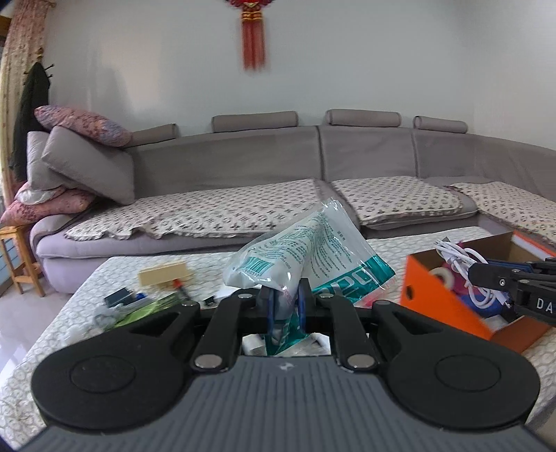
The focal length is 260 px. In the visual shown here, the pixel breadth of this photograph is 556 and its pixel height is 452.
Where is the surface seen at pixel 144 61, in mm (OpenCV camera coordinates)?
(-802, -912, 1083)

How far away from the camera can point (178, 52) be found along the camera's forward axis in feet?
3.607

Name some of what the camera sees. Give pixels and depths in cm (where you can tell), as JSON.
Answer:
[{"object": "orange cardboard box", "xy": [448, 296], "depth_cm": 19.9}, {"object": "patterned tablecloth", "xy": [70, 333]}, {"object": "beige block", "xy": [163, 276], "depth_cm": 36.7}, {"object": "crumpled plastic packet", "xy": [306, 257], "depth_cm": 13.3}]

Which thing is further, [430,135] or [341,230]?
[430,135]

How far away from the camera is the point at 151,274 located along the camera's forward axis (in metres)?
0.358

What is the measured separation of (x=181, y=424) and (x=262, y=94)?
141.6 centimetres

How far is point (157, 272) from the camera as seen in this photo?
0.364 m

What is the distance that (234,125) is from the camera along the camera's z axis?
1.230 m

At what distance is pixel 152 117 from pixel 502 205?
174.7 cm

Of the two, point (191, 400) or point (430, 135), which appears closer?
point (191, 400)

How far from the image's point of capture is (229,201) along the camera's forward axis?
3.211 ft

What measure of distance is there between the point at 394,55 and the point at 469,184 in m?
0.874

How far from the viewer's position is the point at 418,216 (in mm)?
829

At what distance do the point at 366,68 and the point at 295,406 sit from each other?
159.1cm

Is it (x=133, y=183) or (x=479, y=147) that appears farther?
(x=479, y=147)

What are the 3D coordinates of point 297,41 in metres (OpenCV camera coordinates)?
(0.050, -0.995, 1.163)

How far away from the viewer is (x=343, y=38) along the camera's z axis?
1179 millimetres

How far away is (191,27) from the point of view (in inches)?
41.57
